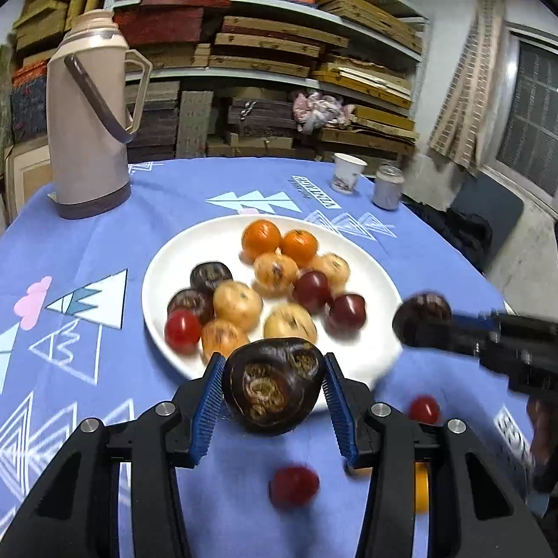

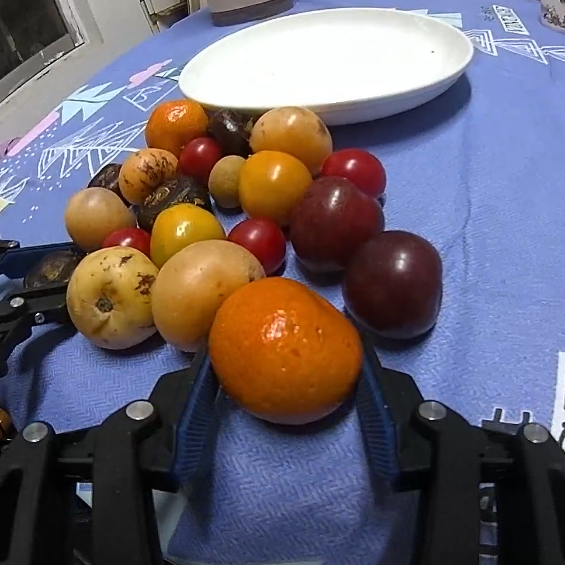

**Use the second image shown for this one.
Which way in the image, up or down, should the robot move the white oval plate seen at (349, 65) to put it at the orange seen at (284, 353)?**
down

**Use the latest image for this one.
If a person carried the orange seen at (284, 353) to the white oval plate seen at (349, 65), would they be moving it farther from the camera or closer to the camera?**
farther

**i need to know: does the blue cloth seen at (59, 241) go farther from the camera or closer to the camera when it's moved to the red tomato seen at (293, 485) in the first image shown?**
closer

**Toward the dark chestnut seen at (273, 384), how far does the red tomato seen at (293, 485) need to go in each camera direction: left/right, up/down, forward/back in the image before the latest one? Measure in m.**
left 0.012, up 0.080 and back 0.027

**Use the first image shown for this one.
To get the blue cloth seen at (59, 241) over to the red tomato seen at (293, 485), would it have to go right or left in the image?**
right

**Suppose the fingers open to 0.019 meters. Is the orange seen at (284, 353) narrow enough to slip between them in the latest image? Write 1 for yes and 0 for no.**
0

